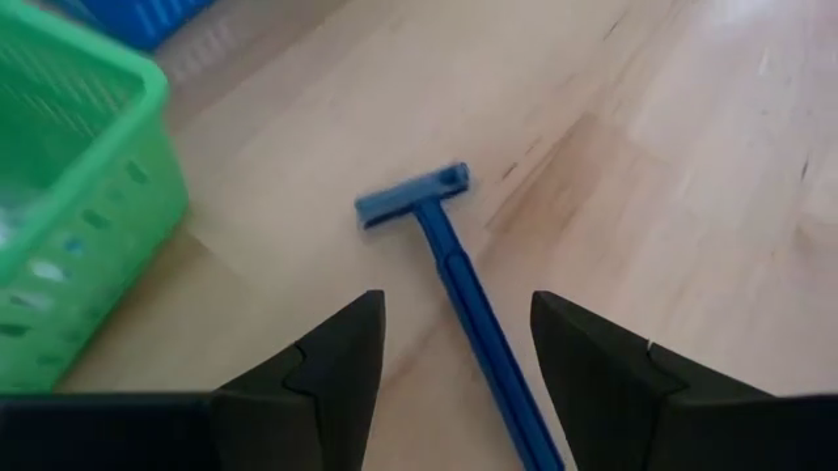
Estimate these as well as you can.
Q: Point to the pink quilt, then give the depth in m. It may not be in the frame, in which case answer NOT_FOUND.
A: NOT_FOUND
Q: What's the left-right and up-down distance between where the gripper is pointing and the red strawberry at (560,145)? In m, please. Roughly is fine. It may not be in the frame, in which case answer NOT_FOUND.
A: NOT_FOUND
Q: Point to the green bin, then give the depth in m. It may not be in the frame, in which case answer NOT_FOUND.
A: (79,196), 0.09 metres
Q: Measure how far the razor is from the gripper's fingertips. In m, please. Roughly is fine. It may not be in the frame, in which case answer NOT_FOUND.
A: Around 0.02 metres.
